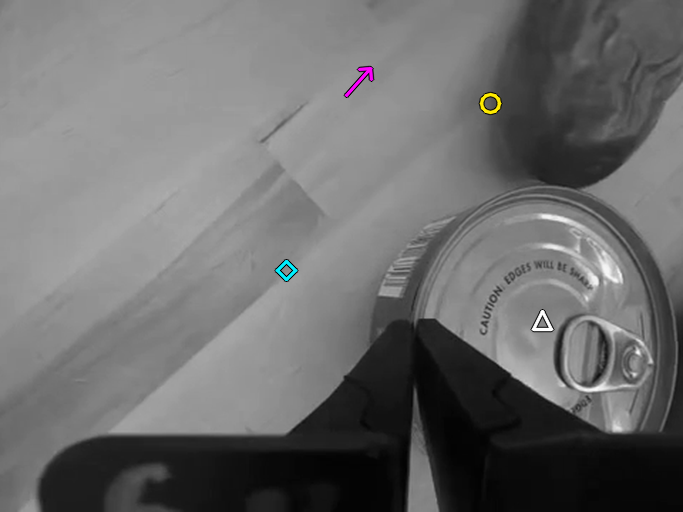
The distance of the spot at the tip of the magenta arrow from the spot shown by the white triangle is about 4 inches.
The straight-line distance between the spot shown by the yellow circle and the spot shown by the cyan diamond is 4 inches.
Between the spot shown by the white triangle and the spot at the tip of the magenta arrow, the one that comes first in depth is the spot shown by the white triangle.
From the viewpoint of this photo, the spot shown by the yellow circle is 7 inches away.
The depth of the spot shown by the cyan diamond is 6 inches.
